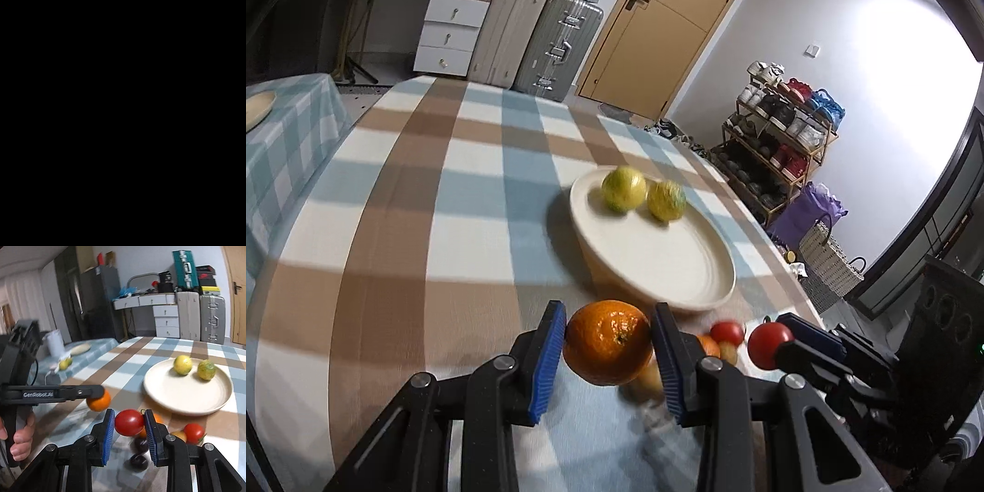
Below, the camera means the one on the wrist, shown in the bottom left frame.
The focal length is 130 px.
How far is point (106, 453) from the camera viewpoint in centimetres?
6.6

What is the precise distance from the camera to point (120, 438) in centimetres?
18.3

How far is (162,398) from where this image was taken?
0.792ft

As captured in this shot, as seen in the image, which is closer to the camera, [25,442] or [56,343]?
[25,442]

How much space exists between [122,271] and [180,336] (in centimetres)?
168.5

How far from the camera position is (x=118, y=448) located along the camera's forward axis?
168mm

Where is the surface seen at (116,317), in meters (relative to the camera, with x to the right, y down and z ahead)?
(-0.118, -0.915, 2.175)

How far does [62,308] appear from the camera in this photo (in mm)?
2633

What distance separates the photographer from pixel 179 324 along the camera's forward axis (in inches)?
63.61

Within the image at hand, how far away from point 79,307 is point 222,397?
111.73 inches

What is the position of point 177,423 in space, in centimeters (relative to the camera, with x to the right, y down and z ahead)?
(9.1, 8.9, 18.5)

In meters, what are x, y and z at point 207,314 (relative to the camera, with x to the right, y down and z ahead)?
(1.078, -0.746, 1.309)

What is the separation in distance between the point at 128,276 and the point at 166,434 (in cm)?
266.5

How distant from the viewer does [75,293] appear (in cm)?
226.3

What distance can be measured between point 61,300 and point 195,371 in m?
3.21

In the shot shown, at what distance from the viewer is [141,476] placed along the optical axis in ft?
0.40

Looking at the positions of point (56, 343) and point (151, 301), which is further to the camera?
point (151, 301)

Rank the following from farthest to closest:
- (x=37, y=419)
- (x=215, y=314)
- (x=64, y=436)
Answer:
(x=215, y=314)
(x=37, y=419)
(x=64, y=436)

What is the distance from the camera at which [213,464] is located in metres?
0.04

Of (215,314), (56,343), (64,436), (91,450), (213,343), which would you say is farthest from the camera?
(215,314)

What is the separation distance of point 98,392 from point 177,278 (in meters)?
1.90

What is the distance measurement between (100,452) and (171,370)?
11.70 inches
